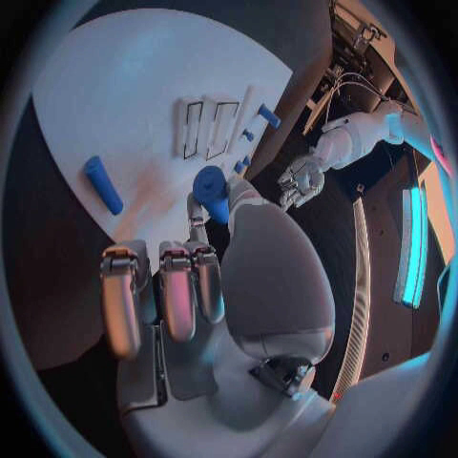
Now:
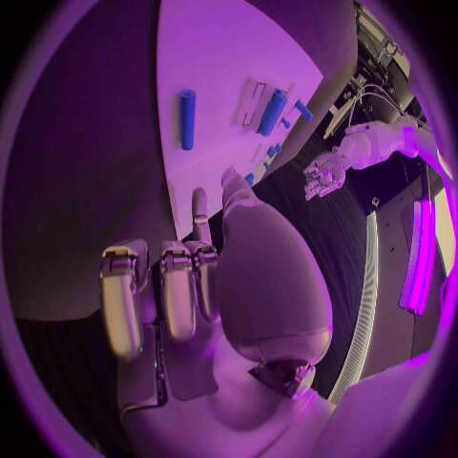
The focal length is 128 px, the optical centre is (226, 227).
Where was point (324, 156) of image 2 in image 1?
[301, 160]
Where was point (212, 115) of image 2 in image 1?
[139, 164]
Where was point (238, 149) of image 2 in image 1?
[191, 180]
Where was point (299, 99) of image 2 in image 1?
[262, 104]
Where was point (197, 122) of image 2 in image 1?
[122, 179]
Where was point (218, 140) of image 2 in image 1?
[158, 183]
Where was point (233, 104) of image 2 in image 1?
[164, 139]
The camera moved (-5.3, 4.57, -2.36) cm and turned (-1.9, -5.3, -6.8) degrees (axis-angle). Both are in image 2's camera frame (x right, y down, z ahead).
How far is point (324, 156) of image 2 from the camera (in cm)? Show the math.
Match in image 1: (301, 160)
Lens distortion: too large to triangulate
Depth by eye ≈ 33.7 cm
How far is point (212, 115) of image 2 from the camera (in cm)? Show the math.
Match in image 1: (139, 164)
Lens distortion: too large to triangulate
Depth by eye ≈ 13.3 cm
